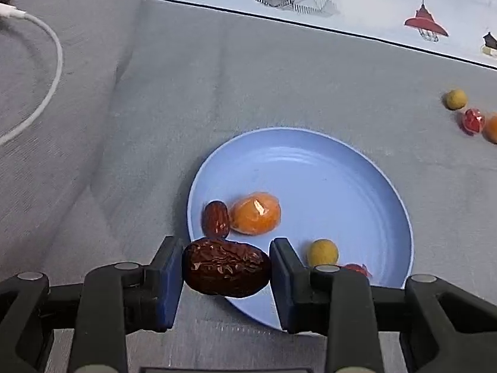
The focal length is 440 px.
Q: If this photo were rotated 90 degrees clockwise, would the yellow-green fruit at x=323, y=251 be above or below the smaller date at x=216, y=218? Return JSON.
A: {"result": "below"}
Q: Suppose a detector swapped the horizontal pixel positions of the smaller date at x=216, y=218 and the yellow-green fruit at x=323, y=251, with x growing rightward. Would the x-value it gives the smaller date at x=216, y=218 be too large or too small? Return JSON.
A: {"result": "too large"}
